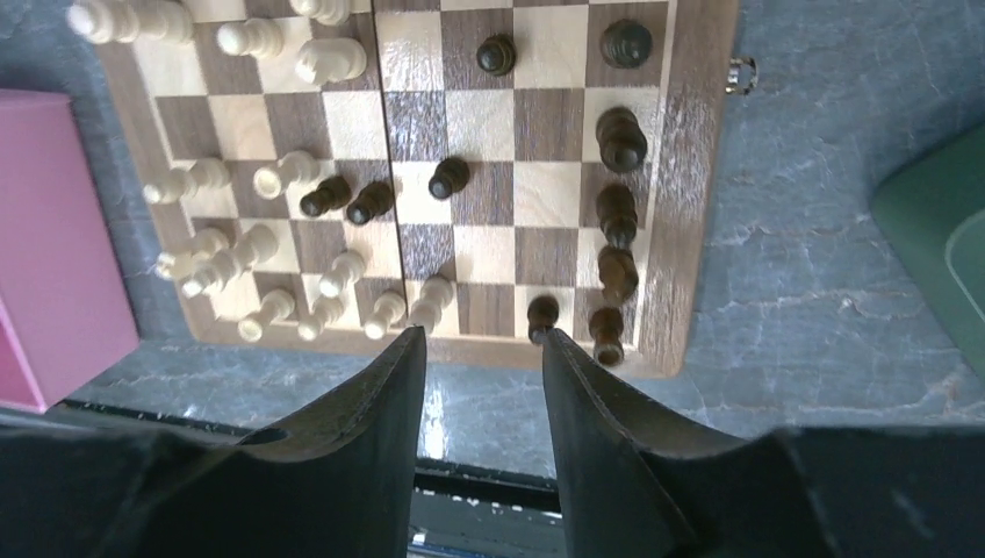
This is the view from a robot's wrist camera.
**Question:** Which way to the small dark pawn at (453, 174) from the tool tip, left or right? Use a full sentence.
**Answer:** Measured against the claw, the small dark pawn at (453, 174) lies left.

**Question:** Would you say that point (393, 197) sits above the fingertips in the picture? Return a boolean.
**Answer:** True.

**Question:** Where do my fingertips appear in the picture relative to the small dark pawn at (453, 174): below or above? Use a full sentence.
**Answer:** The fingertips appear below the small dark pawn at (453, 174) in the picture.

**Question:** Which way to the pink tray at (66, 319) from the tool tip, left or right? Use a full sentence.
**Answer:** Measured against the claw, the pink tray at (66, 319) lies left.

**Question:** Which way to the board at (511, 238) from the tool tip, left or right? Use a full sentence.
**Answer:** Measured against the claw, the board at (511, 238) lies right.

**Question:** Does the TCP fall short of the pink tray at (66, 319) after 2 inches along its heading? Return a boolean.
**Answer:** True

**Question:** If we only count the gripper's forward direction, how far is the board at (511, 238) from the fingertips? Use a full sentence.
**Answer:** The forward distance from the fingertips along the approach axis to the board at (511, 238) is 8.7 centimetres.

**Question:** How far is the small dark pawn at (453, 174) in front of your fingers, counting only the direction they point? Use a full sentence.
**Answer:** The approach depth from the fingertips to the small dark pawn at (453, 174) is about 9.2 centimetres.

